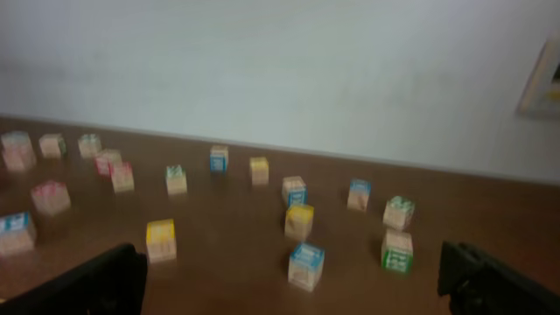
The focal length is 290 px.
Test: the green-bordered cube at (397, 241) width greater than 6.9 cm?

no

